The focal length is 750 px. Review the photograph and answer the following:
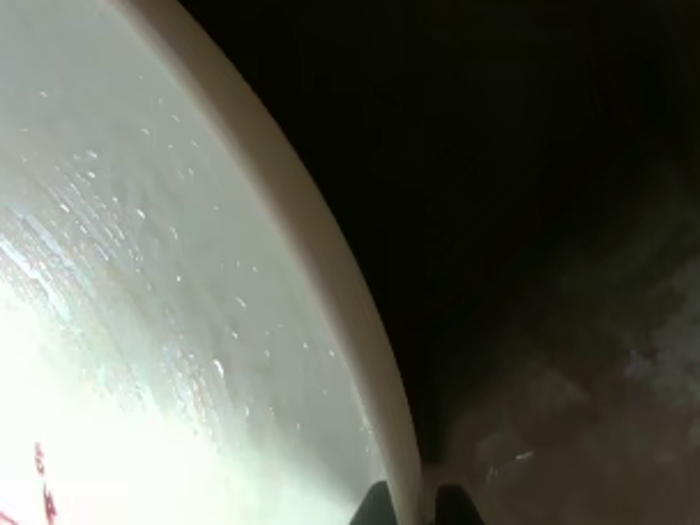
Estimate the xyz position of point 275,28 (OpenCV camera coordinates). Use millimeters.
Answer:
(-9, -27, 87)

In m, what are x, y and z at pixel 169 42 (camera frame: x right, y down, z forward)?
(-0.021, -0.025, 0.088)

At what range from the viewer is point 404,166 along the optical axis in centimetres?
8.8

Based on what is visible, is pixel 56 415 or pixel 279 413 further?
pixel 56 415

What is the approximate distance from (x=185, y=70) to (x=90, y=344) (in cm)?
4.9

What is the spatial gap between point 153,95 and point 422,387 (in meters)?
0.051

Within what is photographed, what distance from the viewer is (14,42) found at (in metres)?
0.097

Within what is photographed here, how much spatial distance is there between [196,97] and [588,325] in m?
0.053

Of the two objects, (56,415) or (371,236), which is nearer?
(371,236)

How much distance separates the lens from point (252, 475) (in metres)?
0.112

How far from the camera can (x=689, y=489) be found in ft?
0.298

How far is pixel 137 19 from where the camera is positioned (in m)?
0.087

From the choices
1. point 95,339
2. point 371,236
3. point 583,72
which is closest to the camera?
point 583,72

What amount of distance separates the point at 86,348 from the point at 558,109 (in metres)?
0.079

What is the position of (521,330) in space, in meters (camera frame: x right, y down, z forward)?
(0.021, 0.008, 0.091)

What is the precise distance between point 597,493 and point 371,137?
56mm

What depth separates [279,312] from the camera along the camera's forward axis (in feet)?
0.318

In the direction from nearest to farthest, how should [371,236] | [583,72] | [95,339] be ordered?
[583,72] → [371,236] → [95,339]

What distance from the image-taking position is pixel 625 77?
0.071 meters

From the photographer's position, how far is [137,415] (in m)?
0.118

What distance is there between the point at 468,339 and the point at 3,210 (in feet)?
0.227

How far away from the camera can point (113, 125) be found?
0.314 feet
